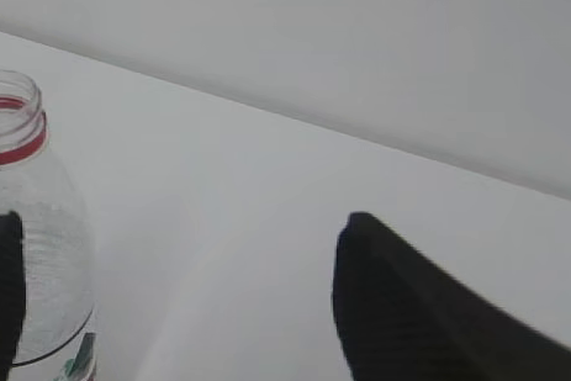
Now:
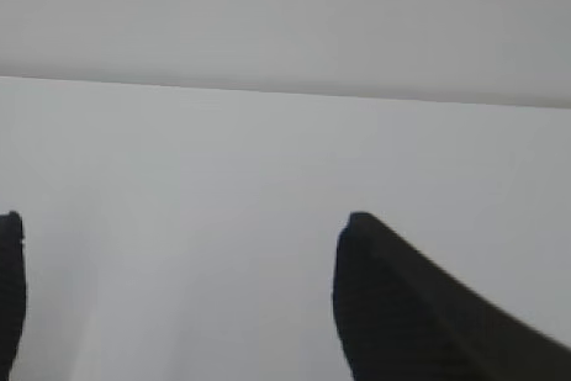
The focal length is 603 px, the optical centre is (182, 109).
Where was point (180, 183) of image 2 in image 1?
[271, 218]
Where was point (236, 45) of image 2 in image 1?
[354, 97]
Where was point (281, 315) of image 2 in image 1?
hidden
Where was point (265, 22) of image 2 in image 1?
[392, 83]
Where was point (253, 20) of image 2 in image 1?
[379, 77]
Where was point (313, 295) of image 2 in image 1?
hidden
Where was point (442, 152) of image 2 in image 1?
[550, 262]
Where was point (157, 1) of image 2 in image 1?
[288, 36]
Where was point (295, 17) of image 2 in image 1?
[424, 85]
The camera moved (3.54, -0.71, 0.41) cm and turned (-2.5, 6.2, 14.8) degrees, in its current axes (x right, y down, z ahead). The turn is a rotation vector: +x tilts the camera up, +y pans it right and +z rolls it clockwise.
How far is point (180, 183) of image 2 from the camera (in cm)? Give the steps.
Match in image 1: (271, 218)
Lens distortion: small
With the camera's turn undone = (271, 218) rotated by (2.5, -6.2, -14.8) degrees = (226, 173)
Parallax in x = 226 - 180 = 46 px
Pixels from centre = 226 - 182 = 44 px
Depth = (focal length · move right - pixels from centre · move ahead) / parallax = (603 · 3.54 - 44 · 0.41) / 46 = (2134.62 - 18.04) / 46 = 2116.58 / 46 = 46.0 cm
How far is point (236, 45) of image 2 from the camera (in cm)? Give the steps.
Match in image 1: (354, 97)
Lens distortion: small
With the camera's turn undone = (354, 97) rotated by (2.5, -6.2, -14.8) degrees = (275, 37)
Parallax in x = 275 - 236 = 39 px
Pixels from centre = 275 - 182 = 93 px
Depth = (focal length · move right - pixels from centre · move ahead) / parallax = (603 · 3.54 - 93 · 0.41) / 39 = (2134.62 - 38.13) / 39 = 2096.49 / 39 = 53.8 cm
